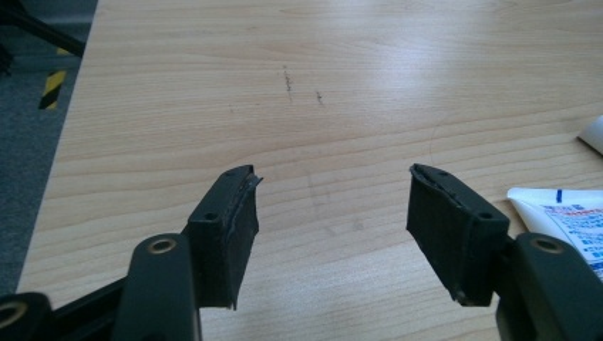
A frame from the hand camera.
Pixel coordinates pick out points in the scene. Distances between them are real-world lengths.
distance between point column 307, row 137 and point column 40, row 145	1142 mm
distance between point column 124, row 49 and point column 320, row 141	177 mm
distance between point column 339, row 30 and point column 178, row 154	180 mm
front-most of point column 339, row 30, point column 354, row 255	point column 354, row 255
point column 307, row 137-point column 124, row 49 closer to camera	point column 307, row 137
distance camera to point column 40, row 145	977 mm
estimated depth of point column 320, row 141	203 mm
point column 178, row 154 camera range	191 mm
